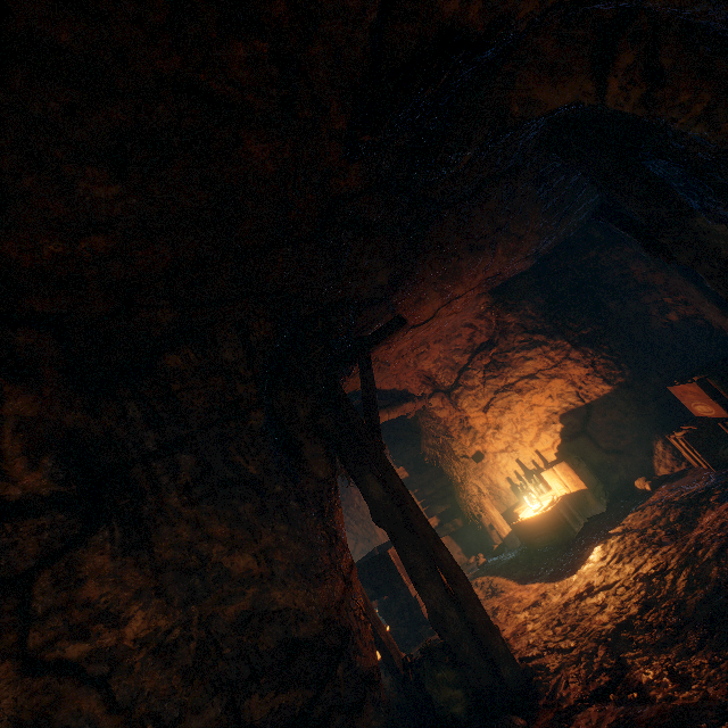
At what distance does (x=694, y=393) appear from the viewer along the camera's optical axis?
17.5 feet

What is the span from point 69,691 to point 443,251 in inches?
210

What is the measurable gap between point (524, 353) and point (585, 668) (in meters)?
5.47

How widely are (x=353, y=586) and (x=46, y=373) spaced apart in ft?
12.1

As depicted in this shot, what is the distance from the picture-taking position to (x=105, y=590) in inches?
110

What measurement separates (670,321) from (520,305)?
99.5 inches

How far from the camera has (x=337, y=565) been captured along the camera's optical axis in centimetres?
412

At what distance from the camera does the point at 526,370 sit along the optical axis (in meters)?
7.92

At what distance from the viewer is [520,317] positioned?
768 cm

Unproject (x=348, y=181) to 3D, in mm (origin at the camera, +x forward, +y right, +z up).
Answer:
(3004, -127, 1507)

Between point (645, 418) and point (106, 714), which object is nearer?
point (106, 714)

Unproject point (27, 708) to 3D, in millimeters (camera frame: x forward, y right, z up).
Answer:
(2299, -2123, -2173)

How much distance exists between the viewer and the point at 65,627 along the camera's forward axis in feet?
8.45

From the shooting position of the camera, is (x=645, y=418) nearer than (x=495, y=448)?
Yes

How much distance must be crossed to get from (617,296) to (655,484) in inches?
136

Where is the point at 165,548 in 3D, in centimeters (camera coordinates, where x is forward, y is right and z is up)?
(319, -174, -162)

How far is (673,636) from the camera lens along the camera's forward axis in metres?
3.28

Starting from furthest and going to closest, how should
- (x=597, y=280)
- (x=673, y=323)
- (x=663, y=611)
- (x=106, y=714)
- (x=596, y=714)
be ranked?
(x=597, y=280)
(x=673, y=323)
(x=663, y=611)
(x=596, y=714)
(x=106, y=714)

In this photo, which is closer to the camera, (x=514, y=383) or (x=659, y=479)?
(x=659, y=479)

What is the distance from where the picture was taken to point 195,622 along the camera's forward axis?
119 inches

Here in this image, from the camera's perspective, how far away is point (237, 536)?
3584mm

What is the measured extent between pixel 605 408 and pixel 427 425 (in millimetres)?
3725

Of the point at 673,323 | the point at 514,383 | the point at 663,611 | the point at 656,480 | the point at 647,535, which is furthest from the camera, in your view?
the point at 514,383
